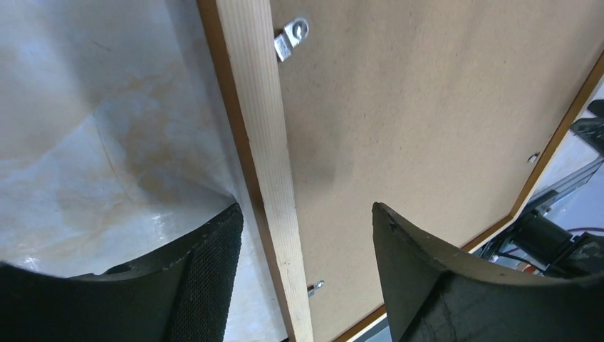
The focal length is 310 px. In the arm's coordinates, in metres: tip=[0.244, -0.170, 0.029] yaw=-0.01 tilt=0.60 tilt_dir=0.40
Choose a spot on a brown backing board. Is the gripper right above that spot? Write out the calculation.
Brown backing board: at (431, 85)
Spot straight below the gripper: (296, 198)
Error right in the picture ≈ 0.085 m
Error up in the picture ≈ 0.043 m
Picture right, in the arm's axes = (cos(yaw), sin(yaw)) = (cos(-0.01), sin(-0.01)) = (1.000, -0.010)
Picture up, in the arm's axes = (-sin(yaw), cos(yaw)) = (0.010, 1.000)
Move = error right × picture right + error up × picture up = 0.085 × (1.000, -0.010) + 0.043 × (0.010, 1.000) = (0.085, 0.042) m
Goal = tip + move = (0.244, -0.170) + (0.085, 0.042) = (0.329, -0.128) m
Distance to move = √(0.085² + 0.042²) = 0.095 m
Lined up (within 0.02 m)? 0.095 ≥ 0.02, so no
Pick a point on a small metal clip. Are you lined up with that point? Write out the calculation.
Small metal clip: at (294, 35)
Spot straight below the gripper: (296, 198)
Error right in the picture ≈ -0.001 m
Error up in the picture ≈ 0.079 m
Picture right, in the arm's axes = (cos(yaw), sin(yaw)) = (cos(-0.01), sin(-0.01)) = (1.000, -0.010)
Picture up, in the arm's axes = (-sin(yaw), cos(yaw)) = (0.010, 1.000)
Move = error right × picture right + error up × picture up = -0.001 × (1.000, -0.010) + 0.079 × (0.010, 1.000) = (0.000, 0.079) m
Goal = tip + move = (0.244, -0.170) + (0.000, 0.079) = (0.244, -0.091) m
Distance to move = √(0.000² + 0.079²) = 0.079 m
Lined up (within 0.02 m)? 0.079 ≥ 0.02, so no
